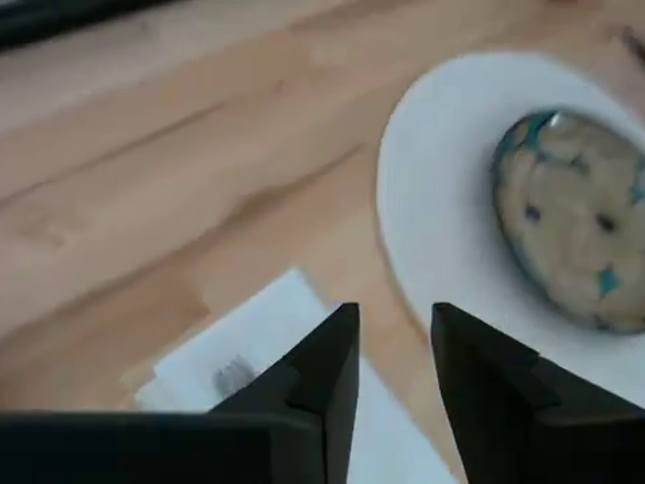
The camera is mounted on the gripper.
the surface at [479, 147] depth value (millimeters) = 391
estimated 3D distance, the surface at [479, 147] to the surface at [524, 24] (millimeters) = 192
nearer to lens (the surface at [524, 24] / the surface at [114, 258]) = surface at [114, 258]
